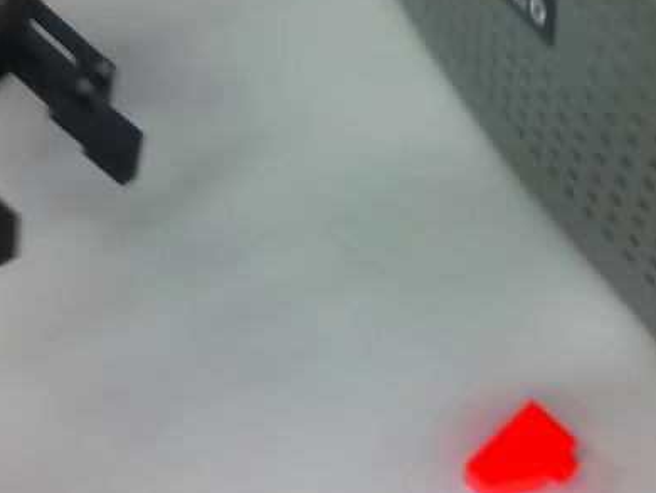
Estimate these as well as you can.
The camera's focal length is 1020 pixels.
Question: What's the camera depth reading for the spot at pixel (650, 84)?
Answer: The depth is 10.7 inches.

Question: i need the depth for the spot at pixel (268, 456)
Answer: Estimated at 14.1 inches.

Question: What's the camera depth reading for the spot at pixel (611, 281)?
Answer: Close to 14.1 inches.

Question: How much further from the camera does the spot at pixel (333, 101) appear to be than the spot at pixel (446, 482)?
Answer: About 3.8 inches further away.

Question: What depth does the camera see the spot at pixel (69, 342) at?
Answer: Approximately 15.4 inches.

